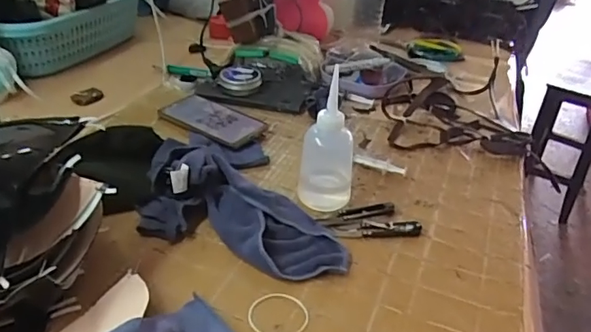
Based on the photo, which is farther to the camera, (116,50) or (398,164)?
(116,50)

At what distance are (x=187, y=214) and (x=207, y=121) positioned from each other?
21.9cm

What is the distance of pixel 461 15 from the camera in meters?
1.196

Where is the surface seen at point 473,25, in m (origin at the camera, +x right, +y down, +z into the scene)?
(0.418, -0.330, 1.190)

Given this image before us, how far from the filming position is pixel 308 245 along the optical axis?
551 millimetres

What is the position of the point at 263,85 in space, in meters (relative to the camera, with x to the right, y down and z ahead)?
(-0.054, -0.135, 0.849)

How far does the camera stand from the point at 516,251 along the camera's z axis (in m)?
0.563

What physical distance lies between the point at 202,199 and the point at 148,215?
0.207 ft

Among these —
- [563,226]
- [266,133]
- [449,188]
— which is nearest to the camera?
[449,188]

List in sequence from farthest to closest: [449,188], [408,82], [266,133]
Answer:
1. [408,82]
2. [266,133]
3. [449,188]

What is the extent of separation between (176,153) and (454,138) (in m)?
0.402

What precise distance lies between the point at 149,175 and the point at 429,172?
368 millimetres

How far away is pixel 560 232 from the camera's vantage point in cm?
189.5

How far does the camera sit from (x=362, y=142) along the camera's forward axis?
2.448 feet

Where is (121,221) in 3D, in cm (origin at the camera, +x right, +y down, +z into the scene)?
(-19.4, 6.2, 56.8)

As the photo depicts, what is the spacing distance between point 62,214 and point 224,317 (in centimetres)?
17.5

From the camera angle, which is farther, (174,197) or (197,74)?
(197,74)

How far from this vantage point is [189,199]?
0.589 m

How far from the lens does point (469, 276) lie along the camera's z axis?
20.95 inches

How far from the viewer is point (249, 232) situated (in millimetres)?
552

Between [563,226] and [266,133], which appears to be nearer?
[266,133]

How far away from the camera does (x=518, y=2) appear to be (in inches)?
49.93

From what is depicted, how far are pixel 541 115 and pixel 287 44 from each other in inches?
51.61
